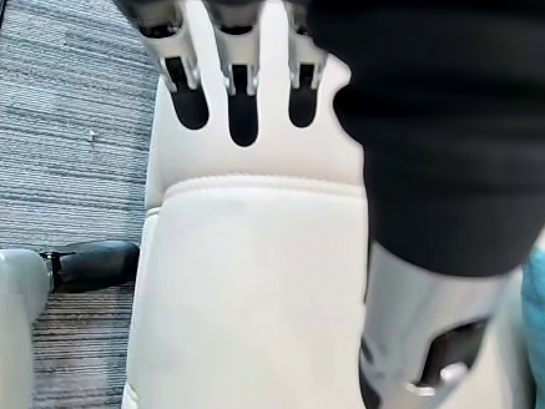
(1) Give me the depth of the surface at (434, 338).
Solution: 2.7 inches
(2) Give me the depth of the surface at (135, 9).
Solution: 3.6 inches
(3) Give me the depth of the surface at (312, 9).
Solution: 2.4 inches
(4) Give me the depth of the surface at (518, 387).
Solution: 10.6 inches
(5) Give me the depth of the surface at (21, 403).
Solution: 7.4 inches
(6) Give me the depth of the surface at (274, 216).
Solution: 9.2 inches
